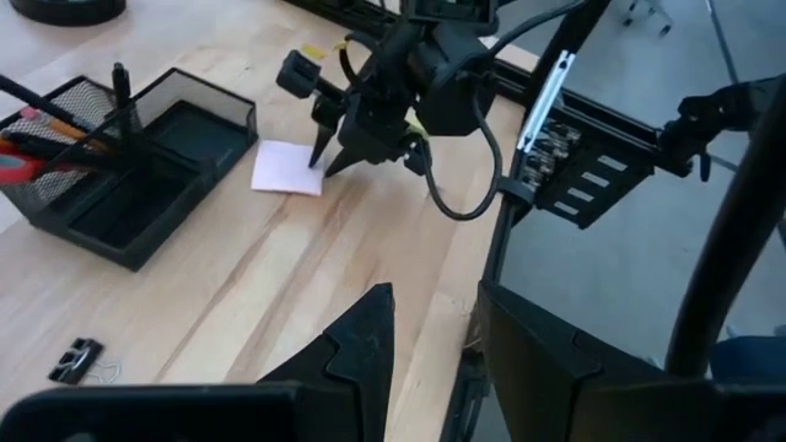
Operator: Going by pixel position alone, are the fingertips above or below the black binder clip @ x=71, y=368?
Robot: above
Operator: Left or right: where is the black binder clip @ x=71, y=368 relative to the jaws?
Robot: left
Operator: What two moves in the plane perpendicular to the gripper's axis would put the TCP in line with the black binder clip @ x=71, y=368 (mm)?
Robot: 252 mm to the left and 145 mm down
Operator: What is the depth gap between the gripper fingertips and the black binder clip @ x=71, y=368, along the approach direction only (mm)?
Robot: 141 mm
